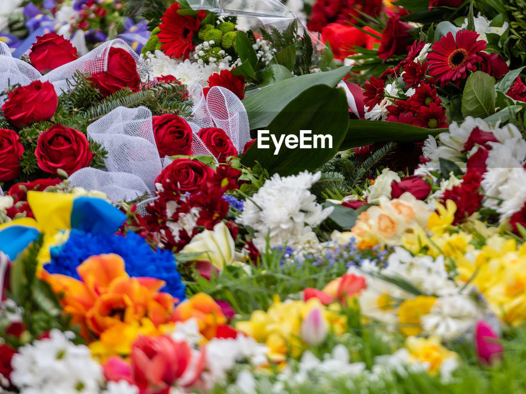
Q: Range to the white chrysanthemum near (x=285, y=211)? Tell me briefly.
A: 1.37 metres from the camera.
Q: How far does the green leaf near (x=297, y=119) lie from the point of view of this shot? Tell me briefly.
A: Roughly 1.51 metres from the viewpoint.
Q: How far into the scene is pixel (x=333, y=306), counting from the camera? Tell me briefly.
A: Roughly 1.22 metres from the viewpoint.
